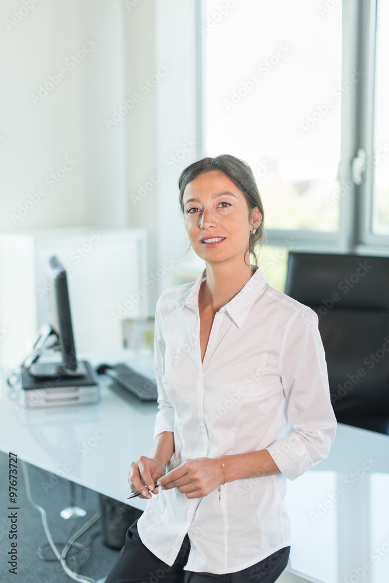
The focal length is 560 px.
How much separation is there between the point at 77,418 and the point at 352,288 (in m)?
1.04

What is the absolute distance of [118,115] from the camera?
3.75m

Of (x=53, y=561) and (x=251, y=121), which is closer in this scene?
(x=53, y=561)

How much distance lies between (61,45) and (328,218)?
2022 millimetres

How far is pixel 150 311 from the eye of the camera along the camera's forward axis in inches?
148

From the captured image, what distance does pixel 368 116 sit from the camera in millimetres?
2887

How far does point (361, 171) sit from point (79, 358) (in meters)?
1.77

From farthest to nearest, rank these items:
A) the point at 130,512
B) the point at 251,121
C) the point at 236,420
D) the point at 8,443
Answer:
the point at 251,121, the point at 130,512, the point at 8,443, the point at 236,420

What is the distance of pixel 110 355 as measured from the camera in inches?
92.2

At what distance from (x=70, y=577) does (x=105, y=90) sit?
2965 mm

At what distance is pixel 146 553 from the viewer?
3.97ft

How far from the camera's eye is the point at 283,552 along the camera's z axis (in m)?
1.14

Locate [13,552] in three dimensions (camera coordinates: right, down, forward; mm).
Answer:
(-705, 1018, 2166)

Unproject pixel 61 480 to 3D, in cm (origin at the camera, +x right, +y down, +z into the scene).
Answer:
(-65, 92, 271)

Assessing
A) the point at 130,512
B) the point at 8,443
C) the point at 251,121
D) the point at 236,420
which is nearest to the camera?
the point at 236,420

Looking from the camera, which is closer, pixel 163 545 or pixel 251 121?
pixel 163 545

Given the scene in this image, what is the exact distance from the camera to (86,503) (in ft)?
8.35

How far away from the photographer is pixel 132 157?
3.74 m

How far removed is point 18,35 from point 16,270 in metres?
1.42

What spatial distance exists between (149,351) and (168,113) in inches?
73.6

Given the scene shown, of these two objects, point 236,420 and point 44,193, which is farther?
point 44,193

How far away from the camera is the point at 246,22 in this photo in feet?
11.2

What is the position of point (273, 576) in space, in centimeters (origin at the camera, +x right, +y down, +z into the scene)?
(16, 57, 112)
